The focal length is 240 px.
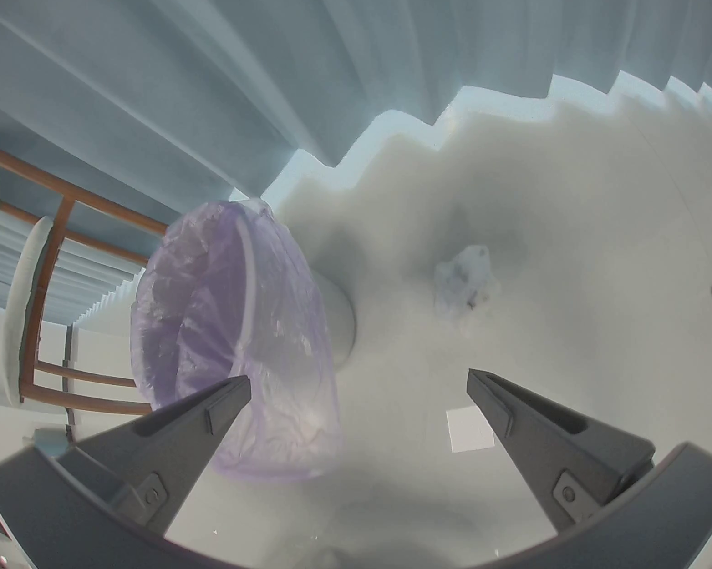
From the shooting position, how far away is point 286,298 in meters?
0.186

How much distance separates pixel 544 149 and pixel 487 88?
17.4 centimetres

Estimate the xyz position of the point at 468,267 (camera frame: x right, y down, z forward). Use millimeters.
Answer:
(138, -19, 270)

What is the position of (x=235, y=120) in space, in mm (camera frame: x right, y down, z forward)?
(-238, -314, 362)

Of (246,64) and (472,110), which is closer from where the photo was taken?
(246,64)

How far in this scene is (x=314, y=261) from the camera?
0.455m

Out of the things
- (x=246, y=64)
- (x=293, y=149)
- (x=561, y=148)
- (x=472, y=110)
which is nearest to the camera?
(x=246, y=64)

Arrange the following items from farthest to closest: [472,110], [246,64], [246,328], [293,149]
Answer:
[293,149], [472,110], [246,64], [246,328]

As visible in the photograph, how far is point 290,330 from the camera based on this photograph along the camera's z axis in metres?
0.181

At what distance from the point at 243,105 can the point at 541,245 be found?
583 millimetres

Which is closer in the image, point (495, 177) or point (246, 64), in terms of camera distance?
point (246, 64)

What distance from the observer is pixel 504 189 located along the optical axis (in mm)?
333

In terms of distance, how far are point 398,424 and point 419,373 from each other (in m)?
0.088

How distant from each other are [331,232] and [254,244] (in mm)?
281

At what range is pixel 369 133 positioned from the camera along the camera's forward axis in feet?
1.557

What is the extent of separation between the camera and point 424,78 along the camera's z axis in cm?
28.9

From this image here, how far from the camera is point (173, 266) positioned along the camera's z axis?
24.9 centimetres

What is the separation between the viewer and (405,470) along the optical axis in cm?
31.2

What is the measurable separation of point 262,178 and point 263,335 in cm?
46.5

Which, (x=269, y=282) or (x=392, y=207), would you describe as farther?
(x=392, y=207)

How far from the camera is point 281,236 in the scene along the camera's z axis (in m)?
0.211

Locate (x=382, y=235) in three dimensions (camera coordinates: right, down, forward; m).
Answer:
(0.047, -0.086, 0.408)

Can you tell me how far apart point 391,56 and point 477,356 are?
1.608 ft
